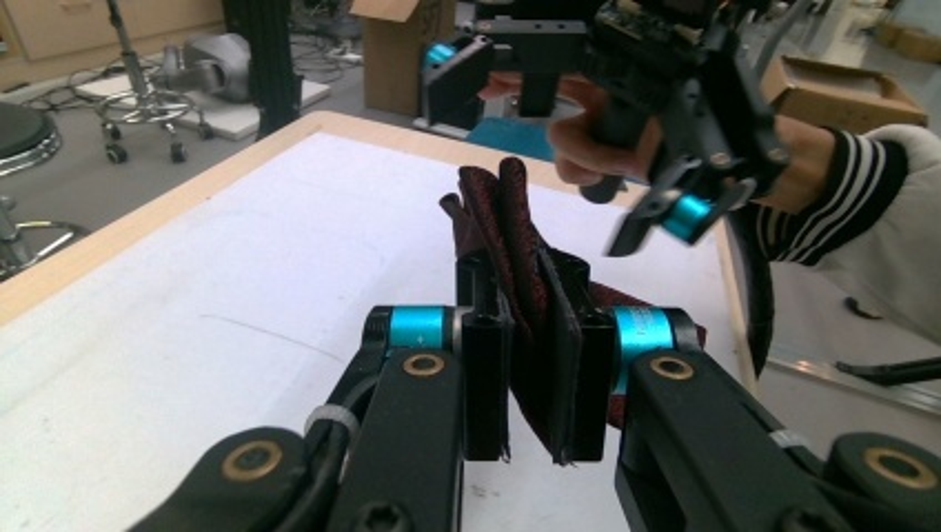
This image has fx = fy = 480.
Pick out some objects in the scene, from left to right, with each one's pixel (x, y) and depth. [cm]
- black stool: [143, 103]; 180.8 cm
- cardboard box: [853, 100]; 149.2 cm

